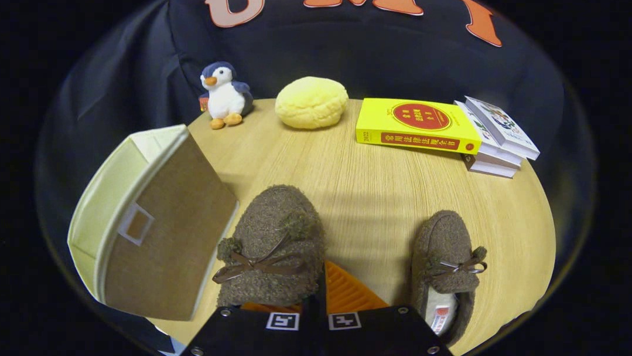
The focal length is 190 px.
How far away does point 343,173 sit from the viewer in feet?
1.10

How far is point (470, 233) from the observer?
221mm

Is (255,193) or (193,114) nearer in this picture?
(255,193)

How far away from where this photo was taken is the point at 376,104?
0.43 metres

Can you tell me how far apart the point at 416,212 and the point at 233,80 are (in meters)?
0.57

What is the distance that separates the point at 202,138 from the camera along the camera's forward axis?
0.47m

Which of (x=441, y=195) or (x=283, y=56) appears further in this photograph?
(x=283, y=56)

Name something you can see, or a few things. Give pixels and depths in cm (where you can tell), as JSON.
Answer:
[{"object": "fuzzy brown slipper", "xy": [274, 223]}, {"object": "toy penguin", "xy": [225, 98], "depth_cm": 44.7}, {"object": "cream fabric storage box", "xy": [105, 200]}, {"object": "wooden table", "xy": [368, 182], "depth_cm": 31.6}, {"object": "thick yellow book", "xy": [416, 125], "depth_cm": 33.6}, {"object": "yellow bun-shaped cushion", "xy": [311, 102], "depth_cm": 36.9}]

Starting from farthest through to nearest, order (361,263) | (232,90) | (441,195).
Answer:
(232,90)
(441,195)
(361,263)

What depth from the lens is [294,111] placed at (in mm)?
380

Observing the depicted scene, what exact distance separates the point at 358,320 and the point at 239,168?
0.37m

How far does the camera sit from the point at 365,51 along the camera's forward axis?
1.503 feet

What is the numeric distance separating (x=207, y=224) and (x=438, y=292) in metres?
0.29

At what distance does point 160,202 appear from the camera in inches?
5.78

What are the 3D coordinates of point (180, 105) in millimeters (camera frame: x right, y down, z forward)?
(-681, -427, 724)

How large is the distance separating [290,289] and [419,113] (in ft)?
1.46

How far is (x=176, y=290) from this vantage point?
5.75 inches

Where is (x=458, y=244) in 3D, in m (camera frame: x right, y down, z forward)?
(0.155, 0.081, 0.155)
